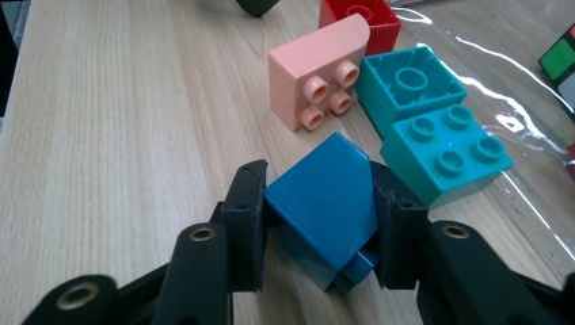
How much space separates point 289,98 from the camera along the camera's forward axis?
0.117m

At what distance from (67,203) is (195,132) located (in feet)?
0.187

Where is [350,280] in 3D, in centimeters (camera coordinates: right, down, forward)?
(1.6, 3.0, 7.6)

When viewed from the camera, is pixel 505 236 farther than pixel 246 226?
Yes

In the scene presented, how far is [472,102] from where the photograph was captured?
0.469 ft

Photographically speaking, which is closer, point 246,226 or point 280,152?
point 246,226

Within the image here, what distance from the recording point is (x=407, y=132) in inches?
4.27

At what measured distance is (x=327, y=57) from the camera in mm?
112

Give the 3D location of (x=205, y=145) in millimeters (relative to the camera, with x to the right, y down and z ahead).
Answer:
(-36, -7, 129)

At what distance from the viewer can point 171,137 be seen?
13.1 centimetres

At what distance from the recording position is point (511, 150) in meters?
0.128

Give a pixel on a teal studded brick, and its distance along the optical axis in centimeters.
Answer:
[445, 156], 10.2 centimeters

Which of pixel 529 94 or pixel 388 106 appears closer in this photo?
pixel 388 106

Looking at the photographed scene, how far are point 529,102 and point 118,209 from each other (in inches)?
7.54

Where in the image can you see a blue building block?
[324, 203]

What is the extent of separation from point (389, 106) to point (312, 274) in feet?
0.226

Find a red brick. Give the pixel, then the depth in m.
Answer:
(360, 20), 0.124 m

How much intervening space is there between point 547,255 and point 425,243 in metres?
0.075

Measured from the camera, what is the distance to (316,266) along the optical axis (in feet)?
0.246

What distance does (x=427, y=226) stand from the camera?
2.61 inches

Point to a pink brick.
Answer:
(319, 72)
